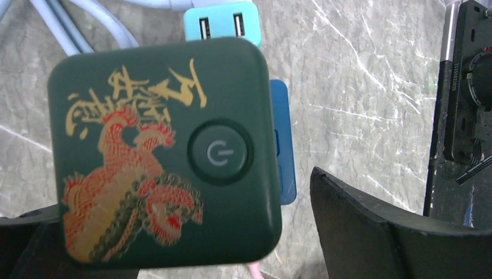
Operator: What is the fingertip distance to the power button (cm)? Number only.
Robot: 9.5
Operator: if the hand moves 2 centimeters straight ahead, does it still fall short of the plug
Robot: Yes
Operator: Need the left-right offset of the plug wrt the fingertips. Report lengths in cm.
Robot: 0.2 to the left
